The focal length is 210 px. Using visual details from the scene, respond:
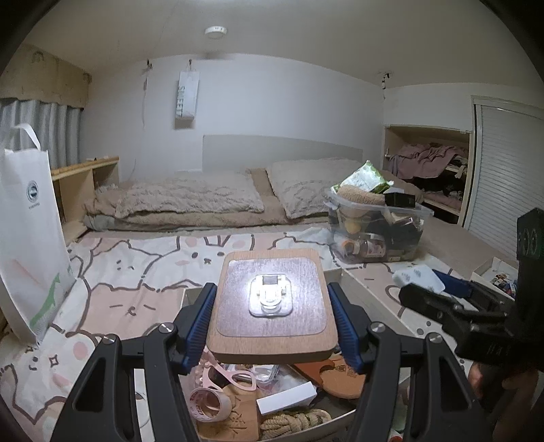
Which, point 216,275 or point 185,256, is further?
point 185,256

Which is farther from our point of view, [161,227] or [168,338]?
[161,227]

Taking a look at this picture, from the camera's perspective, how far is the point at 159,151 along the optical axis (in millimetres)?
1068

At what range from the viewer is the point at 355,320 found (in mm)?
80

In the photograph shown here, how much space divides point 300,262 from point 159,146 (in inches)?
50.09

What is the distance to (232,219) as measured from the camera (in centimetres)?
87.0

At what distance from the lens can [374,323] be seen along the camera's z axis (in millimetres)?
75

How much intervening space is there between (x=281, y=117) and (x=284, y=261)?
1.303 meters

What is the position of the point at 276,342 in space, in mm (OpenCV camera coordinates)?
(3, 50, 85)

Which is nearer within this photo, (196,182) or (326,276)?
(326,276)

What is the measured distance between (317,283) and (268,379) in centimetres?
18.3

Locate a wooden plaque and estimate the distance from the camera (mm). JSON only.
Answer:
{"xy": [272, 303], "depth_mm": 99}

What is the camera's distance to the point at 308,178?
1.057 meters

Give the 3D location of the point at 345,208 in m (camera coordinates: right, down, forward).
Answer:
(0.239, -0.076, 0.623)

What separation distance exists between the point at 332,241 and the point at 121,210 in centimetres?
85.9

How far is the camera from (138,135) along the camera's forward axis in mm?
982

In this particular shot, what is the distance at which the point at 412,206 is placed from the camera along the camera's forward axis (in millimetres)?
583

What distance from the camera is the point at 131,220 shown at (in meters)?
0.728
